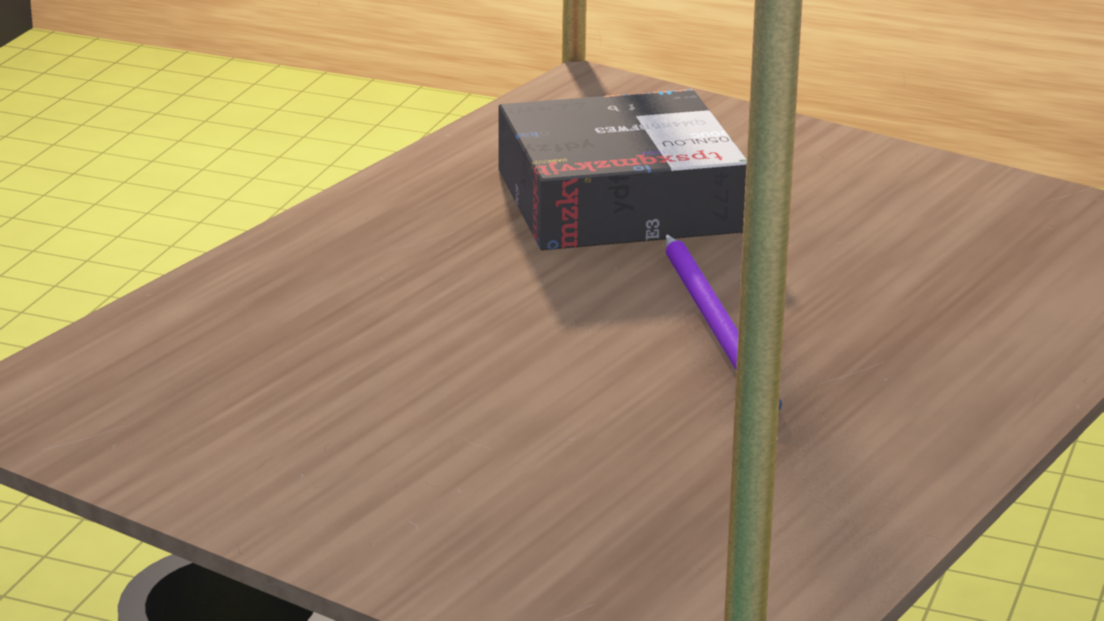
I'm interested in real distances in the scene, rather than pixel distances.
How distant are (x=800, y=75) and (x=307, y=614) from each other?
682 mm

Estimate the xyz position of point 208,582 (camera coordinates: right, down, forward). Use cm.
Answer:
(-15.7, 12.5, 113.1)

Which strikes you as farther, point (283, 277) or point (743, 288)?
point (283, 277)

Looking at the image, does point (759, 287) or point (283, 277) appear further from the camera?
point (283, 277)

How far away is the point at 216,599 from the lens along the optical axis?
3.729ft

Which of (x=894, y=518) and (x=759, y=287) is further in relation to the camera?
(x=894, y=518)

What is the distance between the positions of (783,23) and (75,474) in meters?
0.311

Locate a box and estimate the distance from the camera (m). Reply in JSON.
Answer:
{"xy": [621, 169], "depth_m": 0.882}

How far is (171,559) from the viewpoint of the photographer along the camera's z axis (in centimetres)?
112.4

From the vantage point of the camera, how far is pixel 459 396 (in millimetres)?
789

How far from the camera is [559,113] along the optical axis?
928mm

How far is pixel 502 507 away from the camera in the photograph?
2.389 feet

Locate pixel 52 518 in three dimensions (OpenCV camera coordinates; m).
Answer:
(-0.252, 0.105, 1.247)

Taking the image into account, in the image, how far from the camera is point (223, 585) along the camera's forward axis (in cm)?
113.5

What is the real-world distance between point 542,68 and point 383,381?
3.151 feet

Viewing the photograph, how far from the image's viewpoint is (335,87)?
5.825 feet

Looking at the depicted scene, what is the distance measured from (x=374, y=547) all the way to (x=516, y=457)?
0.065 metres

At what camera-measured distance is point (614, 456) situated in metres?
0.756
